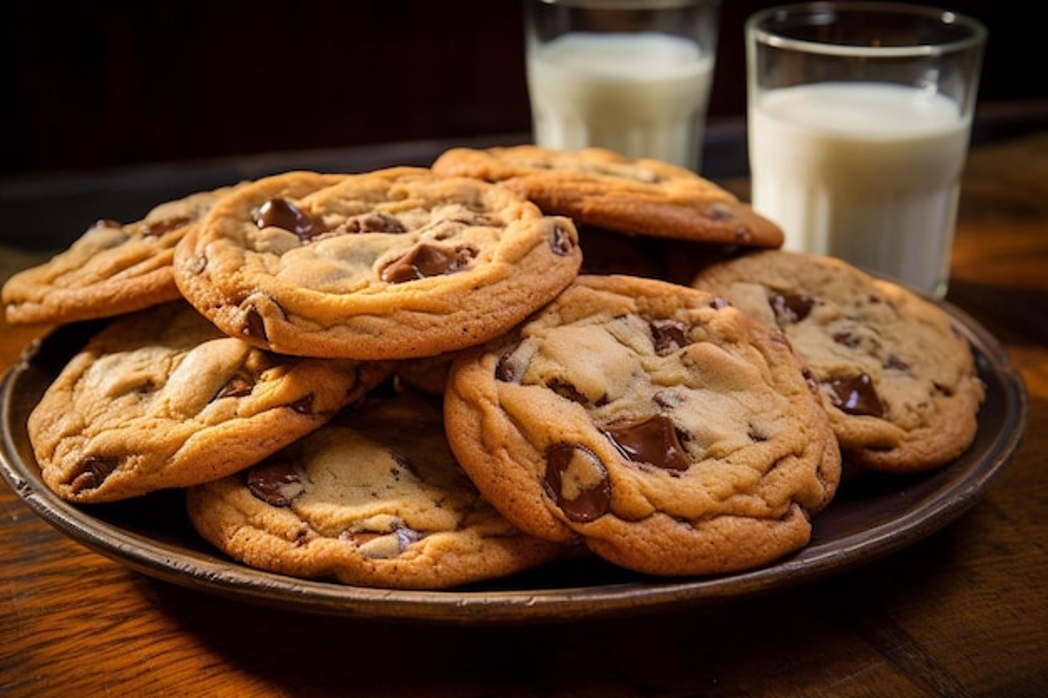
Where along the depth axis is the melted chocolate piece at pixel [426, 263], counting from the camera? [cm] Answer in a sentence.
In this image, the depth of the melted chocolate piece at pixel [426, 263] is roughly 41 cm.
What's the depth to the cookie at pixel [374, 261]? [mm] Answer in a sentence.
From where the picture was taken, the cookie at pixel [374, 261] is about 419 mm away.
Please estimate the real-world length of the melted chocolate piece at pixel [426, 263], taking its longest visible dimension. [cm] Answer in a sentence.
End to end, the melted chocolate piece at pixel [426, 263] spans about 2 cm.
